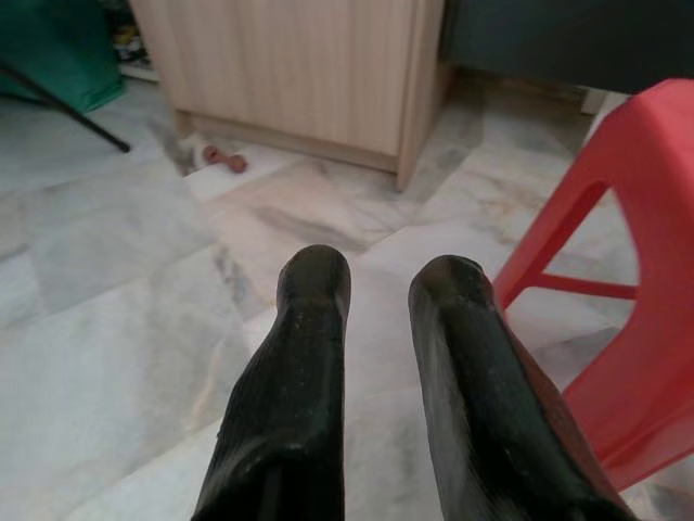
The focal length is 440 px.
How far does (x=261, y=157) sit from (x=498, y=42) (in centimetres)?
54.2

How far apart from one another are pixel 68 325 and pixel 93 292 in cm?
6.8

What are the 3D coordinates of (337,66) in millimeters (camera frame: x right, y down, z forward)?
(-23, -341, 774)

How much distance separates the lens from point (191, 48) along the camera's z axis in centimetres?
85.2

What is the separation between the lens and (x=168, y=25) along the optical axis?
83.6 cm

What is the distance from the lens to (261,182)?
0.944m

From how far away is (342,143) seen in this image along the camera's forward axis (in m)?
0.889

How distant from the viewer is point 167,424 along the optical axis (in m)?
0.614

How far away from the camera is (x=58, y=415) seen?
2.038 ft

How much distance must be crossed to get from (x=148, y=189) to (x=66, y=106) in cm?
20.5

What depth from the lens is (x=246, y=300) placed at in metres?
0.752

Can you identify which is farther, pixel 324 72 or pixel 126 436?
pixel 324 72

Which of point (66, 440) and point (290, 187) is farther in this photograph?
point (290, 187)

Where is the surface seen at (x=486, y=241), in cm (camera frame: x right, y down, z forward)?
(26.3, -3.4, 84.6)

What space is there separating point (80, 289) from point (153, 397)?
271mm

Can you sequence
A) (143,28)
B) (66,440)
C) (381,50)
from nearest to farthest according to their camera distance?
(66,440)
(381,50)
(143,28)

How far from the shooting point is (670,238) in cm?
28.0

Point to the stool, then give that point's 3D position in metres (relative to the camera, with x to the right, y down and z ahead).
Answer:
(635, 216), at (0.212, -0.031, 0.322)
